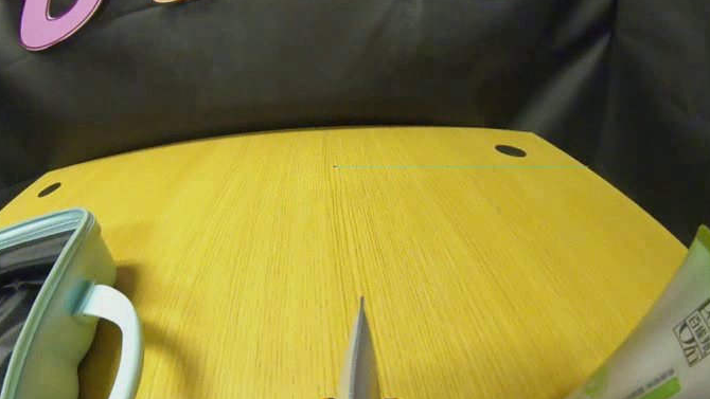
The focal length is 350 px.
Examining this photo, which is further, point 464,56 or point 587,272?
point 464,56

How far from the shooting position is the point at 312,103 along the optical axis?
0.584 meters

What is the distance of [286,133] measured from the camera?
1.925ft

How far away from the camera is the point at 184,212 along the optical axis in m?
0.353

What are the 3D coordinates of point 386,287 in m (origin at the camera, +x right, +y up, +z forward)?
(0.023, -0.074, 0.244)

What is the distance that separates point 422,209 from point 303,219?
123 mm

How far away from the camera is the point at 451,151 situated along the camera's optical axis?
20.08 inches

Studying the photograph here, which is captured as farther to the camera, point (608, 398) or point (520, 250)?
point (520, 250)

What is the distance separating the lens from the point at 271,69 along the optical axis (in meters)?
0.536

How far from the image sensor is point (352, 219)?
1.086ft

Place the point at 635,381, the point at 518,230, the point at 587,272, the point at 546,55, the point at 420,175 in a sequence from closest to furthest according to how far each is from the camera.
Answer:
the point at 635,381
the point at 587,272
the point at 518,230
the point at 420,175
the point at 546,55

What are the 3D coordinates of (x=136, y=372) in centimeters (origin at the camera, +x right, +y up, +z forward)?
(-10.6, -8.5, 11.6)

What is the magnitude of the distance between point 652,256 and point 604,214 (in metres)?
0.097

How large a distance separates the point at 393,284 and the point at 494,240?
121mm

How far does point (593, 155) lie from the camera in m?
0.629

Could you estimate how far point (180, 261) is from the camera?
27.2 centimetres

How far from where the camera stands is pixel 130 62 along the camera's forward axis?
47.6cm

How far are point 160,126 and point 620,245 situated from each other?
0.755 metres

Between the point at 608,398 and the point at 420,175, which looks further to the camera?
the point at 420,175

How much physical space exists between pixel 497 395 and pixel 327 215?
24.1cm

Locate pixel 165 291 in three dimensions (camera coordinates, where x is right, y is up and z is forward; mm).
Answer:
(-156, -78, 237)

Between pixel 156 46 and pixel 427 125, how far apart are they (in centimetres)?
53.1

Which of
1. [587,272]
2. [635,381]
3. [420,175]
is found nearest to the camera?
[635,381]
